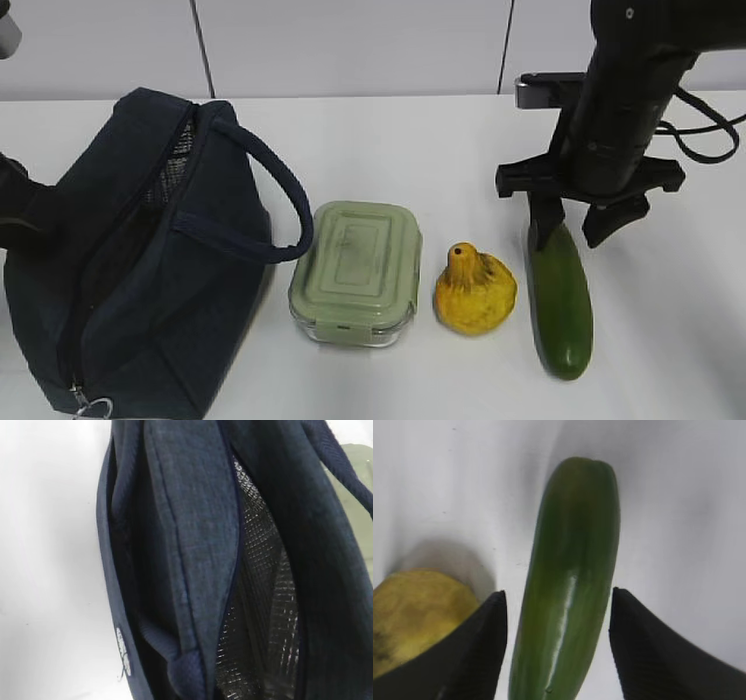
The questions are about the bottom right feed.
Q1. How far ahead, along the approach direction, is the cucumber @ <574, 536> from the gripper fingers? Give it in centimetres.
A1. 2.8 centimetres

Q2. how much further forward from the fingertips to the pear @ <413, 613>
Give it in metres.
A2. 0.015 metres

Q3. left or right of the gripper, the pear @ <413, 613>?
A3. left

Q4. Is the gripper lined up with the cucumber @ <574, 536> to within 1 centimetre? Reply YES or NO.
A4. NO

